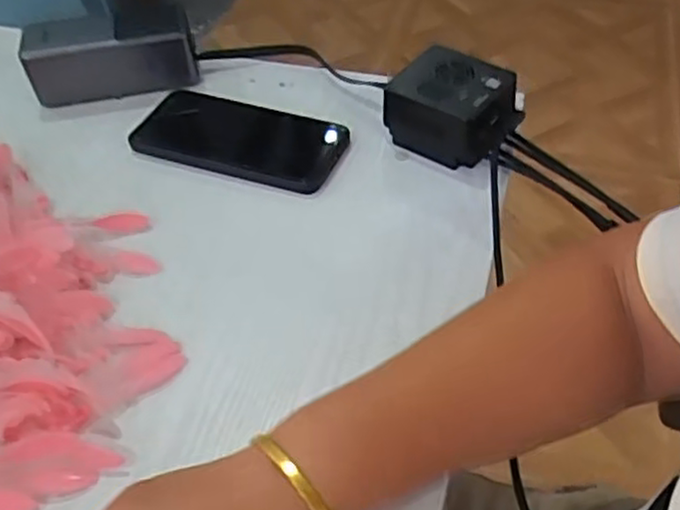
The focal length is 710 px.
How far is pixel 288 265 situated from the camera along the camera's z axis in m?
0.473

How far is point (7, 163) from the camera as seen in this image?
21.55 inches

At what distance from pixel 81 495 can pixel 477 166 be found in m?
0.335

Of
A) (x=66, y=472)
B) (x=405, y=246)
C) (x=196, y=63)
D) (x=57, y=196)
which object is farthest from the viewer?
(x=196, y=63)

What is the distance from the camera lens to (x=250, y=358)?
42.5 cm

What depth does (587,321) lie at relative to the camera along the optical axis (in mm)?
340

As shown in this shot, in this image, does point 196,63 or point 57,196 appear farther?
point 196,63

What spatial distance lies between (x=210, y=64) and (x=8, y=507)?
397 millimetres

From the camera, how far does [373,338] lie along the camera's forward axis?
43.3 cm

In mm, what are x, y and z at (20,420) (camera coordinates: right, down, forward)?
(-162, 85, 379)

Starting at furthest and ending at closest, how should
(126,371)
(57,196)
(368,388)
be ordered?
(57,196)
(126,371)
(368,388)

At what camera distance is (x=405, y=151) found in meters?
0.540

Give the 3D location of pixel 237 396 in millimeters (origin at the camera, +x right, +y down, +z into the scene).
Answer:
(-58, 81, 408)

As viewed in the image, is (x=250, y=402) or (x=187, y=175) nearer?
(x=250, y=402)

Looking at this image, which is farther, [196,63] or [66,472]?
[196,63]

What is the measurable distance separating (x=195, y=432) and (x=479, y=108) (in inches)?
11.34

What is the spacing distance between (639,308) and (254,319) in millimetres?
227

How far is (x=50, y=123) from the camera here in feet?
1.971

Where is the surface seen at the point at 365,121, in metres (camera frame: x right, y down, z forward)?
(0.021, -0.107, 0.565)

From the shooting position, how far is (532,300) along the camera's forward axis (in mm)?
340

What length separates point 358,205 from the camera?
0.509 metres

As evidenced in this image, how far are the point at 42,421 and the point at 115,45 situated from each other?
32.0 centimetres

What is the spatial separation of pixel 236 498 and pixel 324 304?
6.85 inches
